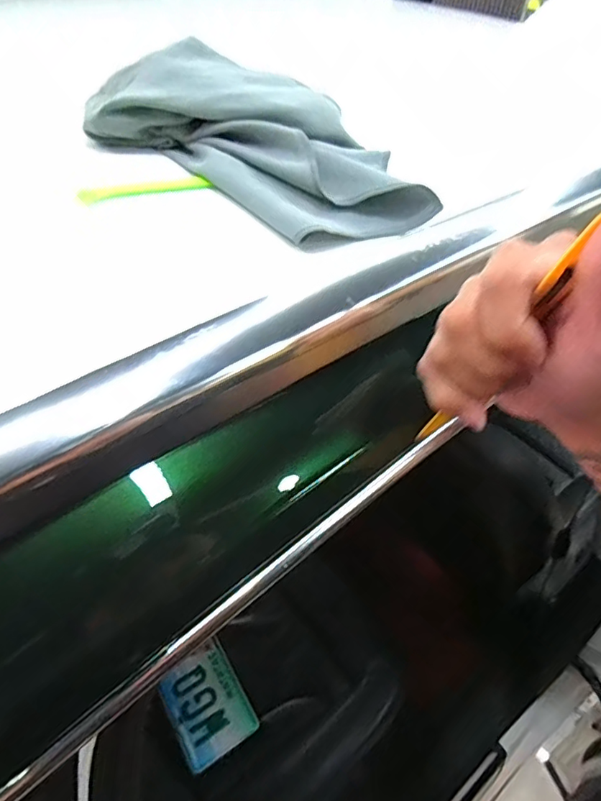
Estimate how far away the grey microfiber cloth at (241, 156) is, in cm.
36.9
